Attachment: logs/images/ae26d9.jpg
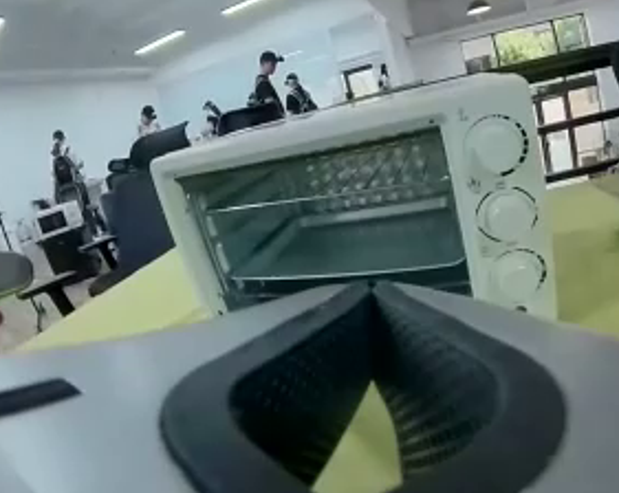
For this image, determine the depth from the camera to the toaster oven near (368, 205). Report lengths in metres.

0.58 m

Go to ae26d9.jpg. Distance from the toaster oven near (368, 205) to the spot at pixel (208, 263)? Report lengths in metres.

0.28 m

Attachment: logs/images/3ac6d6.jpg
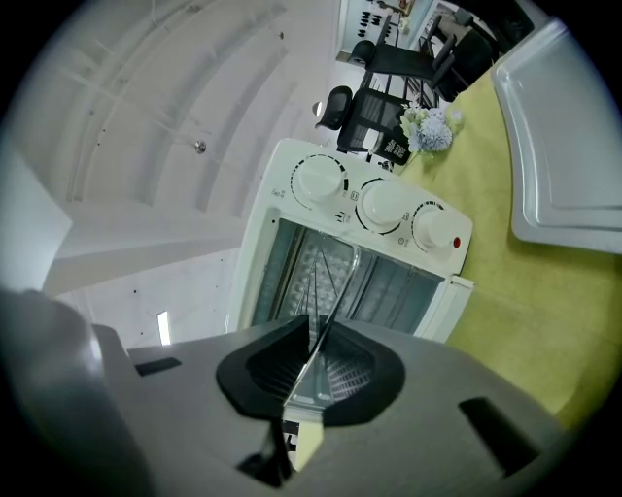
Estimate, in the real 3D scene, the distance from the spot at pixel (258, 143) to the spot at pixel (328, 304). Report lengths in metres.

4.59 m

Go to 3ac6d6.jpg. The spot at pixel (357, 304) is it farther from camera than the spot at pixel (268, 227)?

yes

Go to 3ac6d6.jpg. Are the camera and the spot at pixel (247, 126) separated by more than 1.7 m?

yes

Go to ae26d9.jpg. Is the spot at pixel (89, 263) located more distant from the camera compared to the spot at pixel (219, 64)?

no

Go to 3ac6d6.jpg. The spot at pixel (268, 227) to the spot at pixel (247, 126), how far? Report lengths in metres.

4.30 m

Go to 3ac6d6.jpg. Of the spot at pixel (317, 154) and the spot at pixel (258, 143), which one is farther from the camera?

the spot at pixel (258, 143)

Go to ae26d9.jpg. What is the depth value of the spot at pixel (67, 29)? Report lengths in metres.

3.98 m

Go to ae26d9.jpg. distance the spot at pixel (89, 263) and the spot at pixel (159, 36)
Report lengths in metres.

4.01 m

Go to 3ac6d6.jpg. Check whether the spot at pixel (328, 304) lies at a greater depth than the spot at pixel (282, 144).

yes

